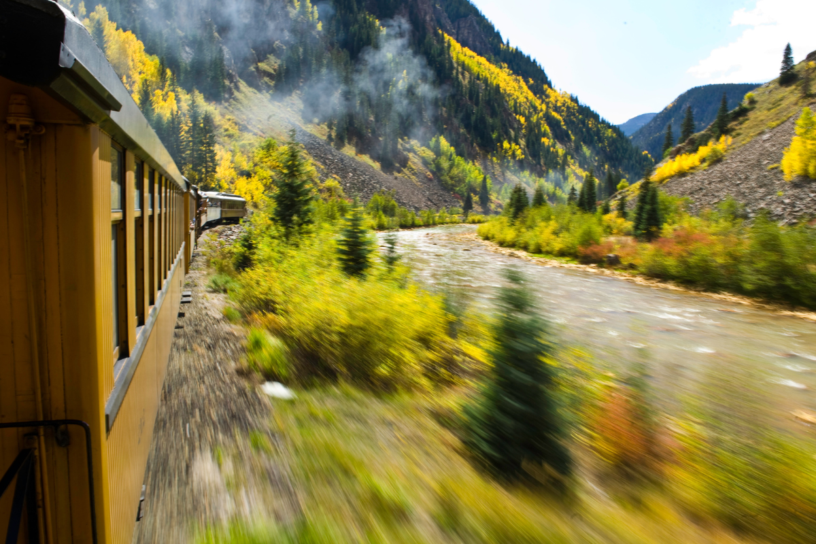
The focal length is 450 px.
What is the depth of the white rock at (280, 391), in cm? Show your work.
Edge pixels: (260, 385), (295, 394)
Actual span ~ 42.3 cm
Span in the image = sqrt((295 - 260)**2 + (394 - 385)**2) = 36 px
Distance from the camera = focal length * actual span / span in the image = 450 * 42.3 / 36 = 528.8 cm
